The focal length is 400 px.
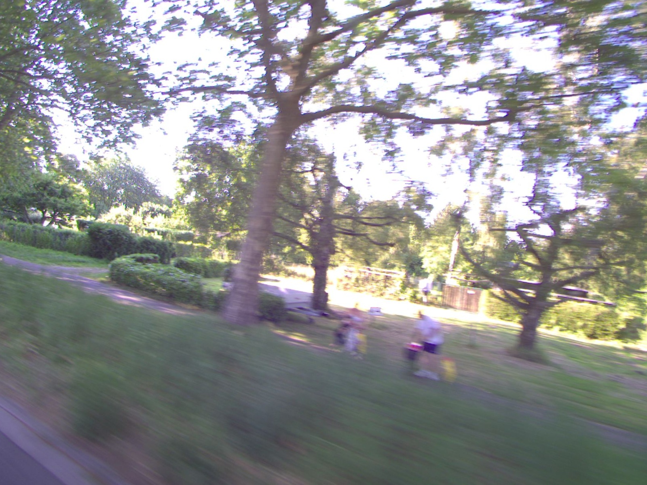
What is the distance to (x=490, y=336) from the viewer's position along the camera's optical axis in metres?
16.8

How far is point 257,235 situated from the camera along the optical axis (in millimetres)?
7097

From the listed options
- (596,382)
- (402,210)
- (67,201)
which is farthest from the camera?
(67,201)

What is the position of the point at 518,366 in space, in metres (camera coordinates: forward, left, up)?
(12.12, -5.87, -3.60)

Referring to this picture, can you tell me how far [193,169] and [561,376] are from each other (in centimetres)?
1373

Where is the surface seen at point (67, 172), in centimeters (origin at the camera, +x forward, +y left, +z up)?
(1591, 1036, 272)

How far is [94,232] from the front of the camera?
27770 mm

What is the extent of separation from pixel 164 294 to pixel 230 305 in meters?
9.70

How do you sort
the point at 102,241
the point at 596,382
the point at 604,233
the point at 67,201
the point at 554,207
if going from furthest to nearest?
the point at 67,201, the point at 102,241, the point at 554,207, the point at 596,382, the point at 604,233

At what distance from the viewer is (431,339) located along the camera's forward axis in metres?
9.44

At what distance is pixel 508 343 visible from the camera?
46.5ft

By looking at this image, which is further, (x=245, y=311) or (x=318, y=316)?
(x=318, y=316)

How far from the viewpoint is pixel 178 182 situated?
14.7 m

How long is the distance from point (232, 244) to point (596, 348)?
16.6 metres

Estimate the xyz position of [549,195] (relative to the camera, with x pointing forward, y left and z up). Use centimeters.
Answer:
(1149, -637, 126)

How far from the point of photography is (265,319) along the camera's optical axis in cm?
1331

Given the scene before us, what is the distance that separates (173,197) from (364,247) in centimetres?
838

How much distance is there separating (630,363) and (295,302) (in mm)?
13440

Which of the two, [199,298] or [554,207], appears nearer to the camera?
[554,207]

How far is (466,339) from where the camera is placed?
1571cm

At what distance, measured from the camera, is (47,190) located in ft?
121

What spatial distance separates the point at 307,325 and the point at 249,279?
739 centimetres

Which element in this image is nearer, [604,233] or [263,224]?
[263,224]
